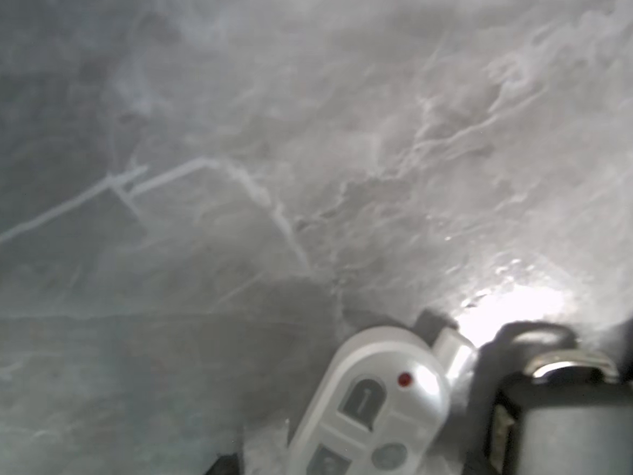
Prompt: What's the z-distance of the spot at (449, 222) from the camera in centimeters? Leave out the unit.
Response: 8.3

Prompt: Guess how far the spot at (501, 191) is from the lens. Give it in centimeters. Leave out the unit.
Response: 8.1

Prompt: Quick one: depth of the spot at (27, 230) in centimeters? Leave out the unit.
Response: 9.3

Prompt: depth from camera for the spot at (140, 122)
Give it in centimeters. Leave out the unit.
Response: 8.7

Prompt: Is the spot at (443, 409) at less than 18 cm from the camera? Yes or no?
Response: Yes.

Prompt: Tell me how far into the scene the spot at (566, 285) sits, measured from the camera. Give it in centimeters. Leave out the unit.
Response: 8.3

